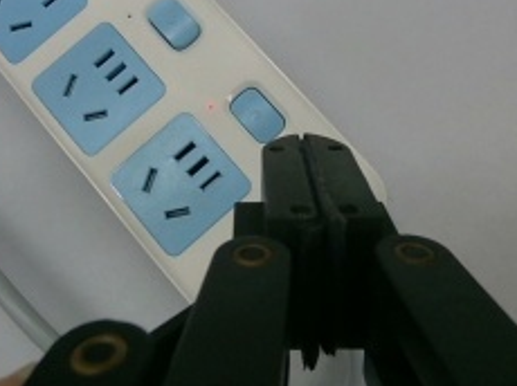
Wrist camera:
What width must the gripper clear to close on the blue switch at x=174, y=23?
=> 1.2 centimeters.
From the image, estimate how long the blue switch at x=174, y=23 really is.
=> 1.9 centimeters.
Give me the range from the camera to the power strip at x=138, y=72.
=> 15.9 centimeters.
